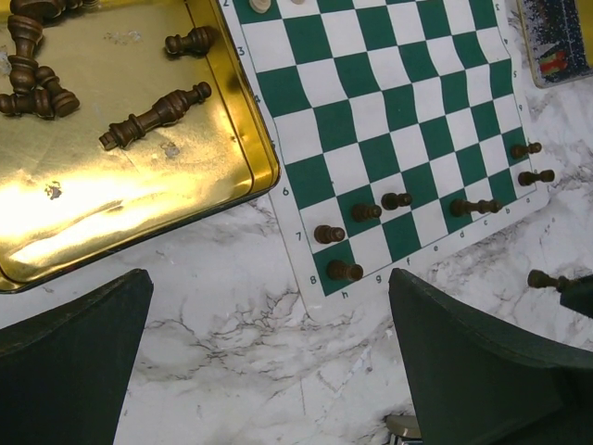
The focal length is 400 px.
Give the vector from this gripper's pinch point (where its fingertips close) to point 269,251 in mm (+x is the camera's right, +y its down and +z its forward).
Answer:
(-11, 2, 160)

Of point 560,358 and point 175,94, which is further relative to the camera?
point 175,94

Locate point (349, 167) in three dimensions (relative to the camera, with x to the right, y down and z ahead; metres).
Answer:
(0.045, -0.047, 0.343)

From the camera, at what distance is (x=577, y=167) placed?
1.633ft

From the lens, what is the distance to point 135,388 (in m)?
0.262

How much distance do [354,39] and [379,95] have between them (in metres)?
0.053

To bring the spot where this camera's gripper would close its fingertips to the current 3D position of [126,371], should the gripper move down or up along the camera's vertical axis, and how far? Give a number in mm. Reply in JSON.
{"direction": "down", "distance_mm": 26}

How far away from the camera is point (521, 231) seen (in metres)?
0.446

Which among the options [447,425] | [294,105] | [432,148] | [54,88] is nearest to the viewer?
[447,425]

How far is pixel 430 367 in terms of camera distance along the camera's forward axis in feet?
0.354

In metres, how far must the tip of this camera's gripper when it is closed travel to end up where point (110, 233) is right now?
0.154

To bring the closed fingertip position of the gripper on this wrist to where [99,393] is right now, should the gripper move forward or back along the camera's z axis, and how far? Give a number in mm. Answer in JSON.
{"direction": "back", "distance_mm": 43}

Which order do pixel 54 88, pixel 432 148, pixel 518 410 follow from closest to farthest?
pixel 518 410 → pixel 54 88 → pixel 432 148

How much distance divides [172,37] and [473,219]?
0.323 meters

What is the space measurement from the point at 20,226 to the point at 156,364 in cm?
12.2

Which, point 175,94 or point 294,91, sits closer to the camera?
point 175,94

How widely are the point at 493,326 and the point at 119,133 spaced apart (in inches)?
9.16

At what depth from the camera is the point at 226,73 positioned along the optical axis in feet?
0.910

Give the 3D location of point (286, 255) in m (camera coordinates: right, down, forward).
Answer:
(-0.008, 0.026, 0.315)

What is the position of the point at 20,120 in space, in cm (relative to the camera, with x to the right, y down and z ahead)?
(-16.5, -6.1, 23.5)

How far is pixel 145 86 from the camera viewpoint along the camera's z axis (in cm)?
26.8

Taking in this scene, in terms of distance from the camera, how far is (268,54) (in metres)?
0.311

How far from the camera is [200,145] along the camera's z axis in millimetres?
283

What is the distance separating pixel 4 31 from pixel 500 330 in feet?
0.967

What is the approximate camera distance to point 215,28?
0.862 ft

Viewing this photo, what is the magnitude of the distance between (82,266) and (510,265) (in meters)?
0.413

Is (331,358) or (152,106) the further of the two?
(331,358)
